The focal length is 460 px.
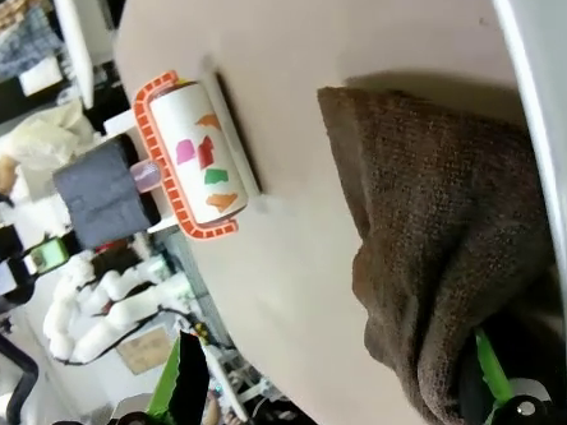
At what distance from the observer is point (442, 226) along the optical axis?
0.455 feet

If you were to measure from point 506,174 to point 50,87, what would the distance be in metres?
5.451

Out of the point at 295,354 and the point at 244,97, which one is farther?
the point at 295,354

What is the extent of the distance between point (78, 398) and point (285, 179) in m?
5.483

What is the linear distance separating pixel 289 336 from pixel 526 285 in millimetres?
395

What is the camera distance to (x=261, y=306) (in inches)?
21.83

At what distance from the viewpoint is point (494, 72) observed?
0.452 ft

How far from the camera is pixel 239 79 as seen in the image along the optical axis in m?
0.328

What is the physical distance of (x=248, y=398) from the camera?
2.308 metres

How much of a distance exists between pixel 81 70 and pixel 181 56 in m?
1.282

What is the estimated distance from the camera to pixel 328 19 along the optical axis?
206 millimetres

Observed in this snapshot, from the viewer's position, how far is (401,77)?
0.180 meters

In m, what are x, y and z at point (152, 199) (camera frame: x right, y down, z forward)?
(-0.115, -0.011, 0.398)

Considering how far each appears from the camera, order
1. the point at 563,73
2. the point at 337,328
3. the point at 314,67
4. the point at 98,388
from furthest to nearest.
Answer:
1. the point at 98,388
2. the point at 337,328
3. the point at 314,67
4. the point at 563,73

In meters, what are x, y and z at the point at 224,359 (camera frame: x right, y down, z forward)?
(-0.311, 0.756, 2.318)

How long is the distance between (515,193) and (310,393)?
46.2cm

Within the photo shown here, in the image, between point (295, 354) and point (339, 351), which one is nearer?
point (339, 351)

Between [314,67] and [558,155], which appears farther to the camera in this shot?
[314,67]

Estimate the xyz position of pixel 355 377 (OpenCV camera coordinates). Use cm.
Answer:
(5.9, 13.8, 37.1)

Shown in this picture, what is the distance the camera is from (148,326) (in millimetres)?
2939

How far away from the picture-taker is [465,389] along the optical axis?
0.124m

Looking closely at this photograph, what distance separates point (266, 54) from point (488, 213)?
18.9 centimetres

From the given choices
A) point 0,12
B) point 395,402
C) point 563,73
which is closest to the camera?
point 563,73
